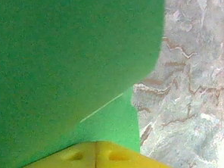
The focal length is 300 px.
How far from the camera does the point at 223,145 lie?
0.265m

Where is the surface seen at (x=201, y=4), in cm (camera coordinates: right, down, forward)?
(4.3, -3.9, 14.3)

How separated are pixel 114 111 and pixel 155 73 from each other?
3.3 centimetres

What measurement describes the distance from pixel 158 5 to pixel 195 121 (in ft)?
0.326

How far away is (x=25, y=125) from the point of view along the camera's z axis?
0.227ft

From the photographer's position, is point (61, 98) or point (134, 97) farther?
point (134, 97)

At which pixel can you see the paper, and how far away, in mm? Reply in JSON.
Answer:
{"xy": [49, 2], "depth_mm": 63}

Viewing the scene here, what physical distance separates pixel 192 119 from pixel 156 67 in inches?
2.62

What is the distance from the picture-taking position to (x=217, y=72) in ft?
0.633

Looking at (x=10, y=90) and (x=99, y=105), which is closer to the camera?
(x=10, y=90)

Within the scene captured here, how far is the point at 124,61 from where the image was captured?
94 mm

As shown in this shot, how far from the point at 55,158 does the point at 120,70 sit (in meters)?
0.033

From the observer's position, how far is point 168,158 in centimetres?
16.3

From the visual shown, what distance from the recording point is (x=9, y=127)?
6.6cm

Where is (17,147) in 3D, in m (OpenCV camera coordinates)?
(-0.022, 0.015, 0.070)

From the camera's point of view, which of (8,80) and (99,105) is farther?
(99,105)

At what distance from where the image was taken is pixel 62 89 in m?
0.075

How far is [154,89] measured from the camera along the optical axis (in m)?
0.126
